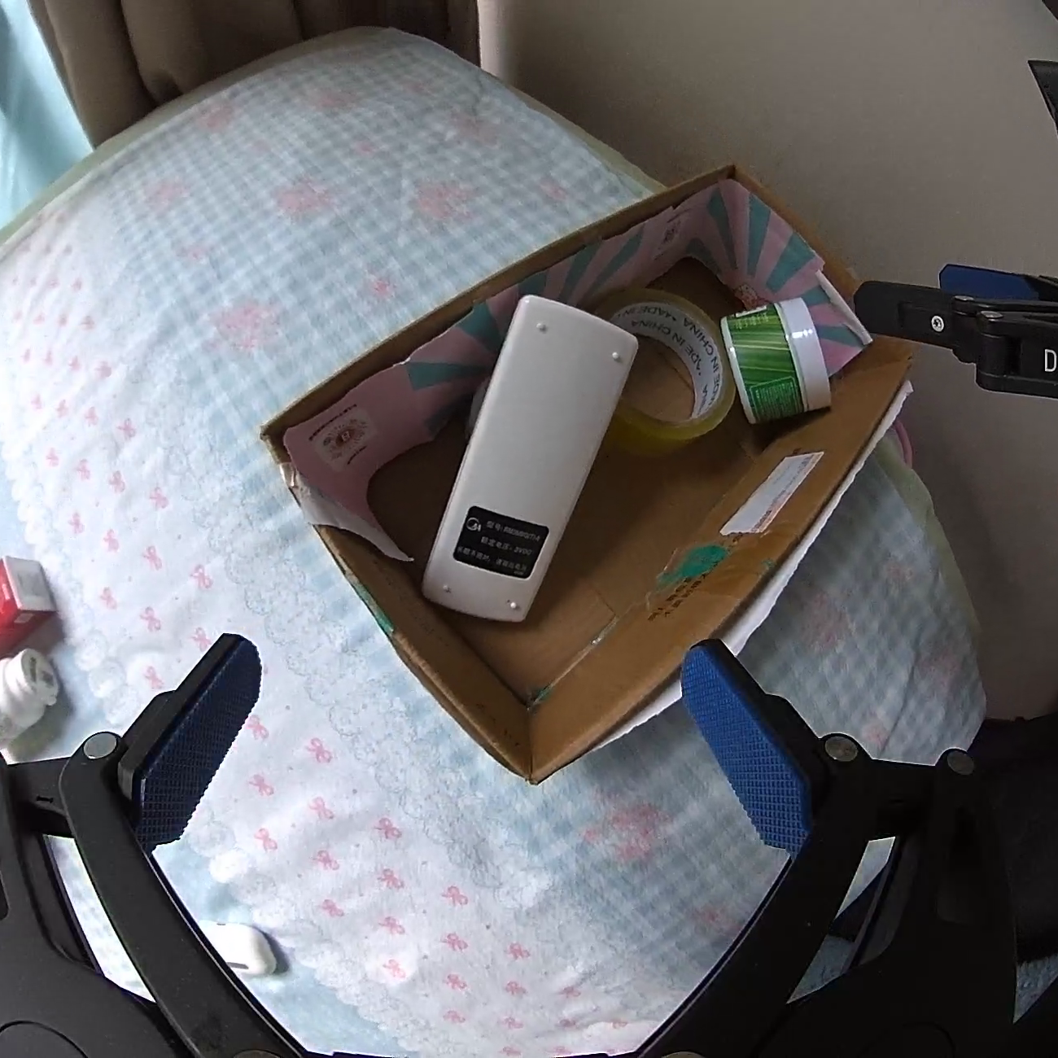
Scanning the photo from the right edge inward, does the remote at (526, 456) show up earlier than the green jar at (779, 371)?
no
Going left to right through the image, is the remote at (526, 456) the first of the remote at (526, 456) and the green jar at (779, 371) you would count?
yes
